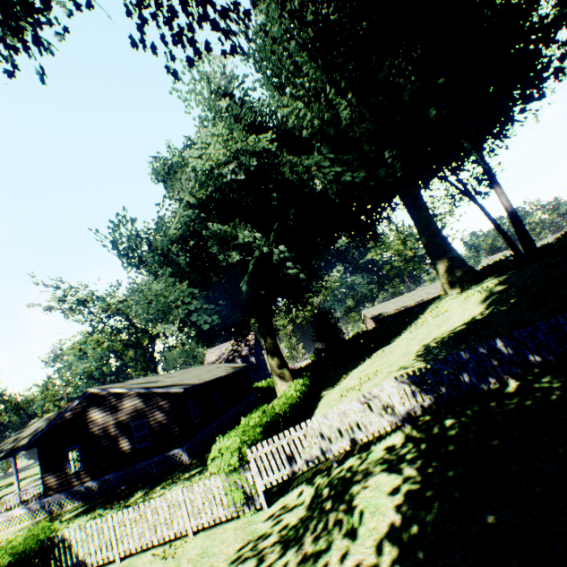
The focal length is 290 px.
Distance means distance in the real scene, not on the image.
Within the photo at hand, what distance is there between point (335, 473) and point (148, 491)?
41.1 ft

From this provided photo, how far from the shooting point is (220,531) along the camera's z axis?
8.56 meters

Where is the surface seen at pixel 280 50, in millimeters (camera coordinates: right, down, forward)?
(-162, -13250, 16269)

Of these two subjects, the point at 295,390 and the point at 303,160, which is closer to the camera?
the point at 295,390

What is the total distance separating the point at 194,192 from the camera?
1891cm

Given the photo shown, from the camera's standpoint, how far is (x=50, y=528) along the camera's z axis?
938cm

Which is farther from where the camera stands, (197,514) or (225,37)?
(197,514)

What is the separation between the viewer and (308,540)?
262 inches

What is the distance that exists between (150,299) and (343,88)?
20.8 meters

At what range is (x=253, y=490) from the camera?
29.1ft

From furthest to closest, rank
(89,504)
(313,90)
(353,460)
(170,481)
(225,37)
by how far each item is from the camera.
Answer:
(89,504) → (170,481) → (313,90) → (353,460) → (225,37)

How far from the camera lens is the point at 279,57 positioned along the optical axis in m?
15.0

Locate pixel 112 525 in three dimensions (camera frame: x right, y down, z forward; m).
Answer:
(-5.53, 7.80, 9.24)

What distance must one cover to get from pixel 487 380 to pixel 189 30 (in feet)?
40.4

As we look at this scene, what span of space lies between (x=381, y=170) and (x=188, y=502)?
19.2m

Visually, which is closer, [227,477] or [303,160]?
[227,477]

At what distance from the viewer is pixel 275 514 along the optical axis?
8294mm

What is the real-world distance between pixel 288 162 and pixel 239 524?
19945mm

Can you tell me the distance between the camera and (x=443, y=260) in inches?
900

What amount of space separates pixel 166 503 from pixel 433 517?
7993 mm

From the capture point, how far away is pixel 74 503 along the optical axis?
61.7ft

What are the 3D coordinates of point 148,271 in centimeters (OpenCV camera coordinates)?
(-935, -81, 1975)

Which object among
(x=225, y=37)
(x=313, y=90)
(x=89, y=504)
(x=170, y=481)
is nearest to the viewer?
(x=225, y=37)
